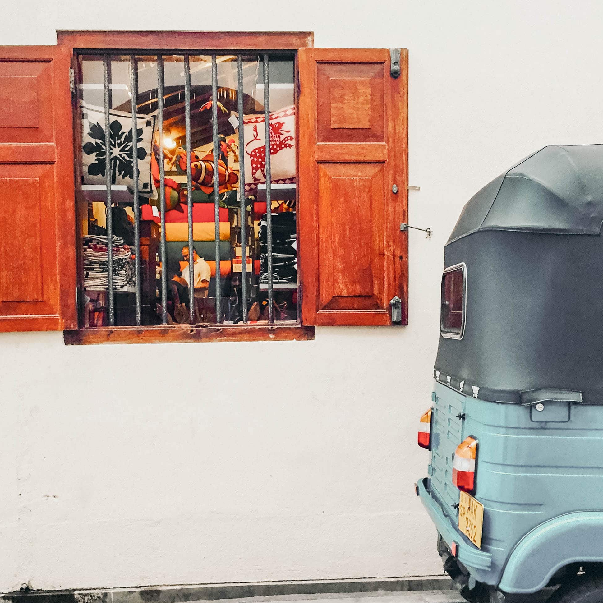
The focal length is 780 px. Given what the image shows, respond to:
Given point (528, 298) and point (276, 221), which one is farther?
point (276, 221)

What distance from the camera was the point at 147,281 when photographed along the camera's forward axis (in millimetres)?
5019

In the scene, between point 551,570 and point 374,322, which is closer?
point 551,570

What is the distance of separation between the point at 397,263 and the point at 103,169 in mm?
1957

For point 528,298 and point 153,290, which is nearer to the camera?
point 528,298

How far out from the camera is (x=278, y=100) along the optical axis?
504 cm

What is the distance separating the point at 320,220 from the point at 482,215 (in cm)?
147

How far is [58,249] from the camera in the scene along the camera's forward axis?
4.71 m

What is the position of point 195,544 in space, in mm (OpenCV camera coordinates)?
(-661, 1505, 4764)

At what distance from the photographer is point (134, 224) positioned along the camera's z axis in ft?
16.3

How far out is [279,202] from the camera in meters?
5.07

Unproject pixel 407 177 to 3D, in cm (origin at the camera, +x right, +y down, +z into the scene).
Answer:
(66, -78, 489)

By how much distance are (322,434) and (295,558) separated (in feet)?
2.60

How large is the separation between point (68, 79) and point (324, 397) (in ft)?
8.17

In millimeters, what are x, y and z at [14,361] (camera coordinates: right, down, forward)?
(-1751, 363, 4709)

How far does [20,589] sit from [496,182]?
3642mm

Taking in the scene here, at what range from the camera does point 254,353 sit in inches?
191

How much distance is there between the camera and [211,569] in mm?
4771

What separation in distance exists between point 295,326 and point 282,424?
2.03 ft

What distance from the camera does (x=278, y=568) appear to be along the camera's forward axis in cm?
481

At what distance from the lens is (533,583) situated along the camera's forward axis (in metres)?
3.17
